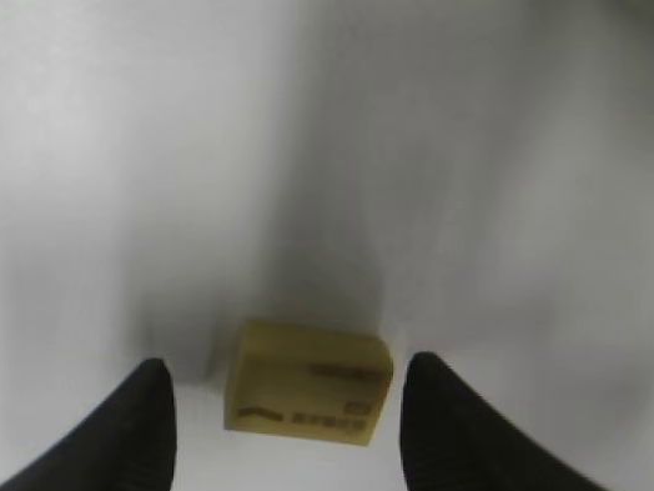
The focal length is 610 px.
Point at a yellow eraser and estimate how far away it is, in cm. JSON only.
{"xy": [302, 381], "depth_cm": 12.1}
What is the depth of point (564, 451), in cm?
14.7
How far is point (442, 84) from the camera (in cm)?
10.6
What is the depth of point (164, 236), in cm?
11.2
